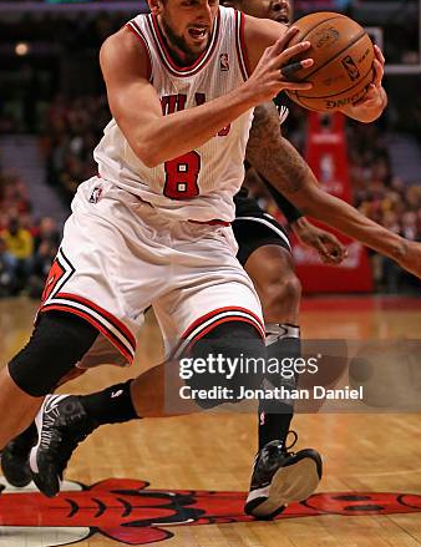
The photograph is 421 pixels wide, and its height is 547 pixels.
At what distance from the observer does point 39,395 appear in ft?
12.7

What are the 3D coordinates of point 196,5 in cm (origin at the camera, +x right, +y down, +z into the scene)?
(-5, -86, 384)

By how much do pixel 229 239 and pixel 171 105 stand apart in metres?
0.56

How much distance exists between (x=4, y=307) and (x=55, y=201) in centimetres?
691

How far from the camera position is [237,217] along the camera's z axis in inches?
201

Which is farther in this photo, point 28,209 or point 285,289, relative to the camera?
point 28,209

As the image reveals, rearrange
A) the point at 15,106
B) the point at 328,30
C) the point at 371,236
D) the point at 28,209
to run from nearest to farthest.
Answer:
1. the point at 328,30
2. the point at 371,236
3. the point at 28,209
4. the point at 15,106

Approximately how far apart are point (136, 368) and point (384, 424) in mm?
3101

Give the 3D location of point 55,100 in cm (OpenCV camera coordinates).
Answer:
(-330, -369, 2546)

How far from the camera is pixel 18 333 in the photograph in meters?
12.0

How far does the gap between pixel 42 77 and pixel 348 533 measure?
2656 cm

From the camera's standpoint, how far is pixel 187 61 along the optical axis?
4052 millimetres

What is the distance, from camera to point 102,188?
423 cm

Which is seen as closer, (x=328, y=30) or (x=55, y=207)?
(x=328, y=30)

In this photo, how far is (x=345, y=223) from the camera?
4576mm

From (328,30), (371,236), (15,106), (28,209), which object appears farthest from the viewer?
(15,106)

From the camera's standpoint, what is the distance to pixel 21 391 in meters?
3.86

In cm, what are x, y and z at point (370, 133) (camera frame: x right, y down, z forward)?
(310, -270, 2327)

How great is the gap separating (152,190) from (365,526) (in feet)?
4.53

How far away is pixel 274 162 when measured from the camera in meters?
4.79

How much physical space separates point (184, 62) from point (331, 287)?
43.6ft

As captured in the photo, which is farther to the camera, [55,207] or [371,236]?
[55,207]

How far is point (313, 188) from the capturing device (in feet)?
15.5
